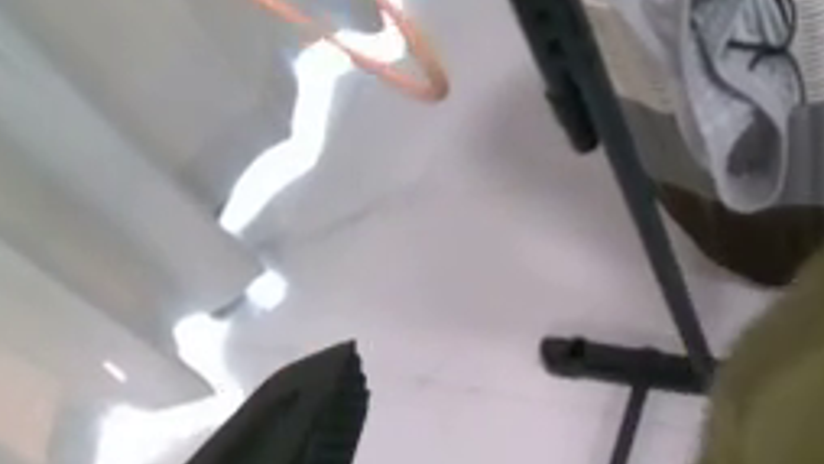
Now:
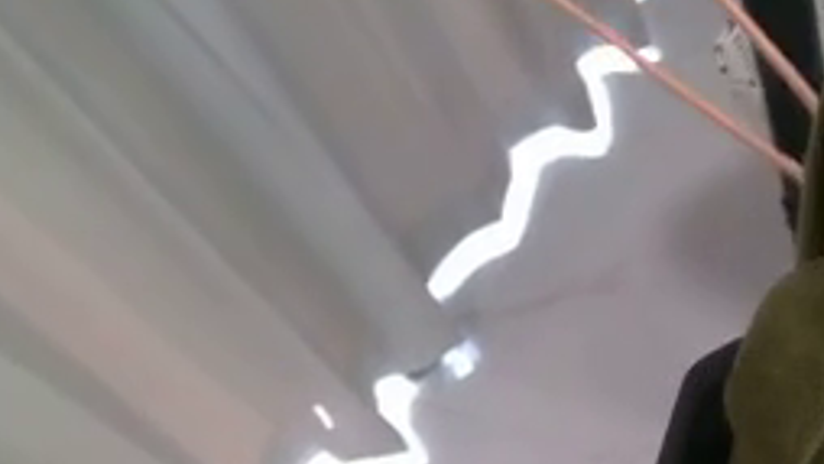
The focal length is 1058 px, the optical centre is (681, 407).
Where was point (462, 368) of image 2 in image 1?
[269, 300]
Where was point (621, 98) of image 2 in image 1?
out of view
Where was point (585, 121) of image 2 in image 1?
[373, 23]
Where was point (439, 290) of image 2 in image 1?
[233, 222]
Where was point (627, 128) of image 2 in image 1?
[421, 25]
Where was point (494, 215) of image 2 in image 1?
[284, 133]
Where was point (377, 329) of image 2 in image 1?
[167, 271]
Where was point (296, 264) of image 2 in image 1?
[57, 207]
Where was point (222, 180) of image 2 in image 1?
out of view
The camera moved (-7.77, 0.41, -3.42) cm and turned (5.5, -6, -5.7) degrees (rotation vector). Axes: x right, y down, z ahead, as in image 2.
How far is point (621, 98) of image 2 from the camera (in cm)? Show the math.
Same point in image 1: out of view, so can't triangulate
Depth ≈ 166.5 cm
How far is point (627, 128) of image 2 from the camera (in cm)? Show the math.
Same point in image 1: (421, 25)
Lens distortion: small
Corrected for the turn = (421, 25) rotated by (-5.5, 6, 5.7) degrees = (574, 125)
Shift in x = 574 - 627 = -53 px
Pixels from centre = 574 - 681 = -107 px
Depth = (focal length * move right - pixels from centre * move ahead) / shift = (1058 * (-7.77) - (-107) * (-3.42)) / (-53) = (-8220.66 - 365.94) / (-53) = -8586.6 / (-53) = 162.0 cm
